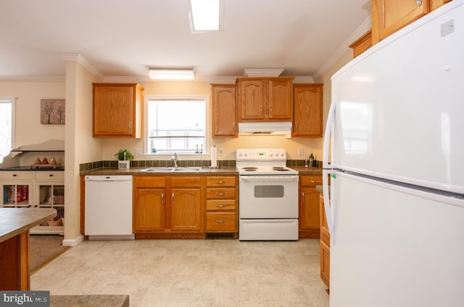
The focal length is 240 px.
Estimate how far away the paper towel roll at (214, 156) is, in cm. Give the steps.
Endpoints: (213, 145), (213, 168)
Real span ≈ 36.2 cm
Span in pixels = 168 − 145 = 23 px
Depth = focal length × real span ÷ span in pixels = 240 × 36.2 ÷ 23 = 377.7 cm
